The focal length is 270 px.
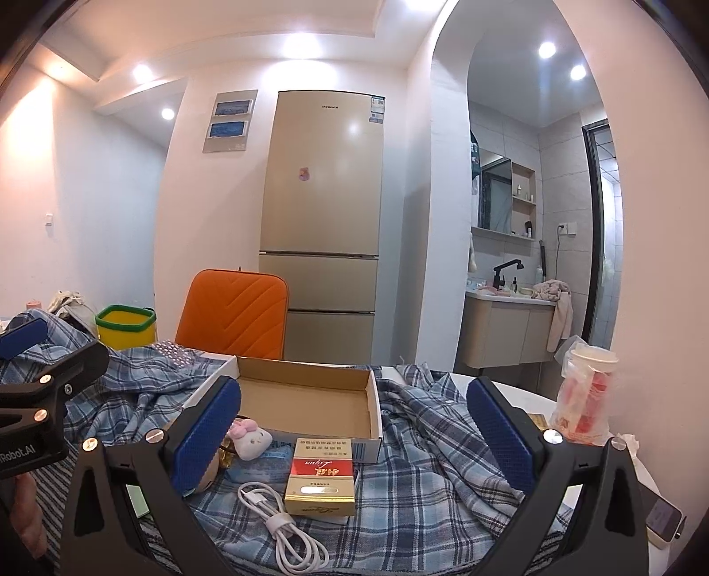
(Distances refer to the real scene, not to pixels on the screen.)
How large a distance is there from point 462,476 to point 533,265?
2083 millimetres

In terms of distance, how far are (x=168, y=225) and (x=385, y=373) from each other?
1.75 meters

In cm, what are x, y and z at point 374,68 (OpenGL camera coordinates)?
(14.8, 168.9, -146.7)

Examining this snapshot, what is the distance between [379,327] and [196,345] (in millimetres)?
1273

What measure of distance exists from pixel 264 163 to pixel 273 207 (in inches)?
26.13

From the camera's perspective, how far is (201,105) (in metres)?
1.37

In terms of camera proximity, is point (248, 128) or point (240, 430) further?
point (248, 128)

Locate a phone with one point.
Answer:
[662, 519]

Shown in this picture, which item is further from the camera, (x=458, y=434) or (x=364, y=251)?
(x=364, y=251)

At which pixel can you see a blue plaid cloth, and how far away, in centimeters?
(425, 461), 27.0 centimeters

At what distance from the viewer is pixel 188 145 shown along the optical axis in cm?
141.5

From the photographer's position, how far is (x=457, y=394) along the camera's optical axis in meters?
0.44

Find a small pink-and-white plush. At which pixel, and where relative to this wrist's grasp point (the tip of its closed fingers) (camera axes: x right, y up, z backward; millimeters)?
(251, 436), offset (-98, -94, -93)

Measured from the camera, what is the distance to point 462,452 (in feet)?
0.85

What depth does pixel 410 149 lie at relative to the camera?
151.6 cm

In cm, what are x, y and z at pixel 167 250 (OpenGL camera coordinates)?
(-127.0, 33.0, -151.5)

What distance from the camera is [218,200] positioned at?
1513 mm

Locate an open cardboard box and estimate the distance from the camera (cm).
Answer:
[306, 401], 39.6 cm

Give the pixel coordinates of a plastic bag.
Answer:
(584, 390)

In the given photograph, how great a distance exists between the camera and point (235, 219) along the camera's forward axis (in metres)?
1.55

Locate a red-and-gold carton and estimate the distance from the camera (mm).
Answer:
(323,476), 196 mm

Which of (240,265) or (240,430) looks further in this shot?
(240,265)

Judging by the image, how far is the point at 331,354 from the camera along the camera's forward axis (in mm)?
1218
